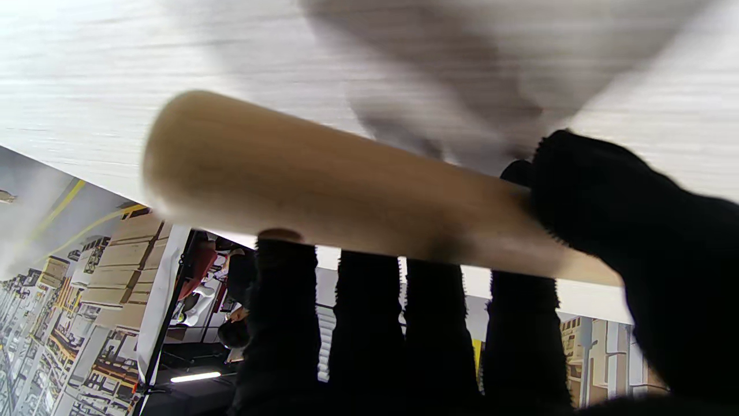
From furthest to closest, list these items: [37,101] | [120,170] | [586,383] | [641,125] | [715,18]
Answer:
1. [586,383]
2. [120,170]
3. [37,101]
4. [641,125]
5. [715,18]

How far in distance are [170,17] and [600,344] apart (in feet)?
2.42

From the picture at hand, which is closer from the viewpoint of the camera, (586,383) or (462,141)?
(462,141)

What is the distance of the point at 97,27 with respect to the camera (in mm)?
95

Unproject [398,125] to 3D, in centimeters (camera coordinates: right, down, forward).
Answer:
(0.8, -2.9, 11.5)

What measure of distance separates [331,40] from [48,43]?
0.335 ft

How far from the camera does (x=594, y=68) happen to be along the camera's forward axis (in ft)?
0.25

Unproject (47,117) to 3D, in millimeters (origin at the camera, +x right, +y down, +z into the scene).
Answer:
(-171, -46, 161)

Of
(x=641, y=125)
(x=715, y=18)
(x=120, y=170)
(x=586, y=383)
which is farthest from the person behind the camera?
(x=586, y=383)

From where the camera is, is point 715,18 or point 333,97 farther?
point 333,97

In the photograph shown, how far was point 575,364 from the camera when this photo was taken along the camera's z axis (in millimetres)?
578

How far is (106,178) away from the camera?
0.25 metres

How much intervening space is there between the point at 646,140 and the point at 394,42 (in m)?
0.09

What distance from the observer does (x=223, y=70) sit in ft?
0.34

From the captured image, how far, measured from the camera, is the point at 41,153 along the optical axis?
0.726 feet

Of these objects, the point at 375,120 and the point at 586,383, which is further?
the point at 586,383

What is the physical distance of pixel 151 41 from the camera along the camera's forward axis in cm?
9.7

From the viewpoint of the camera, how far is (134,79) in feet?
0.38

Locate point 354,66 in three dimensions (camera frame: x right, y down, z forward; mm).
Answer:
(-6, -40, 91)

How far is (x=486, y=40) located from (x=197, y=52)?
0.280 feet

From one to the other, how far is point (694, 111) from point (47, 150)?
335 mm

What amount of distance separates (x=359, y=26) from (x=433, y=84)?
0.088 feet

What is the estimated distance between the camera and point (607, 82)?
0.08 meters
